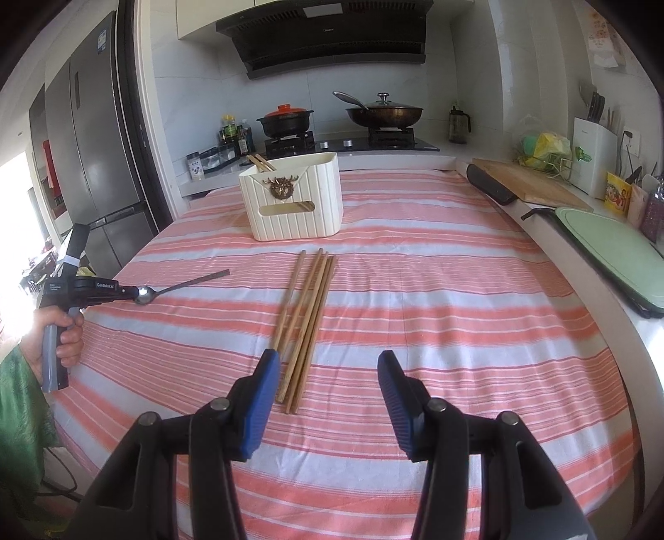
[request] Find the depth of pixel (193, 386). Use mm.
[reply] approx. 221 mm
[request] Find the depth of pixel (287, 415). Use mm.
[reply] approx. 193 mm
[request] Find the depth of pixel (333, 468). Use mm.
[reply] approx. 153 mm
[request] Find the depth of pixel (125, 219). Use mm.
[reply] approx. 904 mm
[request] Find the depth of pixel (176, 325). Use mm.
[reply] approx. 298 mm
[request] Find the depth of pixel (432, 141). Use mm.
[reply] approx. 990 mm
